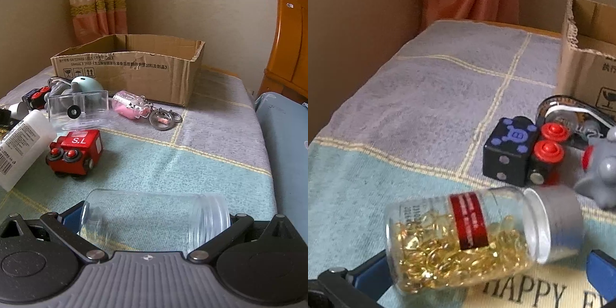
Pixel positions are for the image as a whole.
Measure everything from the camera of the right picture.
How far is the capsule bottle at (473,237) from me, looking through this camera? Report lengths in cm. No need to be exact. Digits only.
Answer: 12
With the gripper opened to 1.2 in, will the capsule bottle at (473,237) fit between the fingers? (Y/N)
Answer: N
